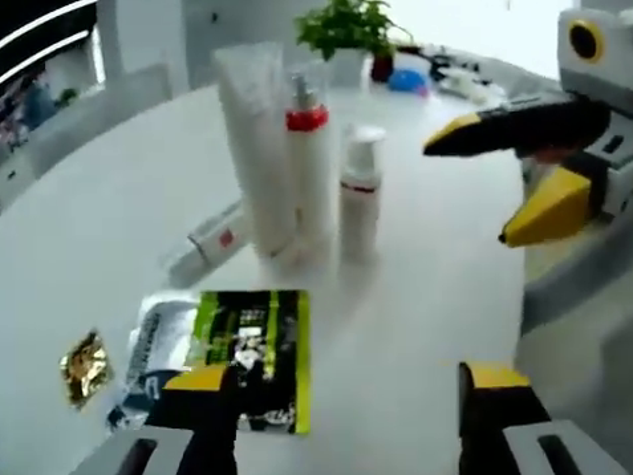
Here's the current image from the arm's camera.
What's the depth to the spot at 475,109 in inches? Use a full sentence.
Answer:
From where the picture was taken, the spot at 475,109 is about 27.3 inches away.
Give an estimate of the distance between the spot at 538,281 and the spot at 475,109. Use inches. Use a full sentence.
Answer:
The 3D distance between the spot at 538,281 and the spot at 475,109 comes to 27.5 inches.
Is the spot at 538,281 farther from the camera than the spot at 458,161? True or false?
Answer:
False.
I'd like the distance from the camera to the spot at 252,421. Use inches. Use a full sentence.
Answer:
The picture puts the spot at 252,421 at a depth of 6.1 inches.
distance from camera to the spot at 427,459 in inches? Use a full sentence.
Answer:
The distance from the camera to the spot at 427,459 is 5.0 inches.
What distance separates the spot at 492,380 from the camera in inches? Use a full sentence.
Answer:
Measured from the camera, the spot at 492,380 is 3.1 inches away.
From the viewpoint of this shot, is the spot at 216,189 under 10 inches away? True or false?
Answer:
False.
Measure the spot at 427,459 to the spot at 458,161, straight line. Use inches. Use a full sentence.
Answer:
The distance of the spot at 427,459 from the spot at 458,161 is about 16.9 inches.
